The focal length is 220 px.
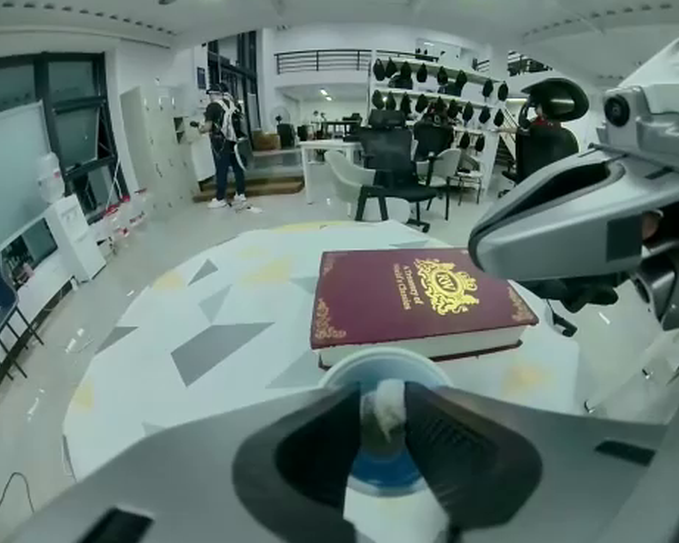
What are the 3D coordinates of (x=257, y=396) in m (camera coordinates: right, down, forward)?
(-0.074, 0.107, 0.175)

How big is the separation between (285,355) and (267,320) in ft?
0.18

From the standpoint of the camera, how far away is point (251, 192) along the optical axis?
3.31 meters

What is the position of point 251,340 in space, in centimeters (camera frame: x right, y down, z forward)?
(-9.4, 7.2, 22.6)

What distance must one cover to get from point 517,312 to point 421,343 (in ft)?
0.35

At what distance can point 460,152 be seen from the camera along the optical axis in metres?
1.73

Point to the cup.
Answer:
(380, 473)

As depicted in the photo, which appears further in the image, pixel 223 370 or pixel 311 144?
pixel 311 144

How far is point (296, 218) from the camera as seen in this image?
2472 millimetres

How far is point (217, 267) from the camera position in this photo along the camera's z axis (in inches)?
13.88

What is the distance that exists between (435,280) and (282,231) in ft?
1.08

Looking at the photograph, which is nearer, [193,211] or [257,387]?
[257,387]

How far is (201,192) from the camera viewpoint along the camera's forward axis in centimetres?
347.3

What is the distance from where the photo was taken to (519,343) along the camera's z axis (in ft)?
0.62

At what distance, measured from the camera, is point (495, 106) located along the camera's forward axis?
7.412 ft

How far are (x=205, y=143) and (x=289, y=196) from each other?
197.6 centimetres

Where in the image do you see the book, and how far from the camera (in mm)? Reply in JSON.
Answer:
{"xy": [414, 300], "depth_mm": 201}

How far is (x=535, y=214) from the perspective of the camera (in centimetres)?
7.8
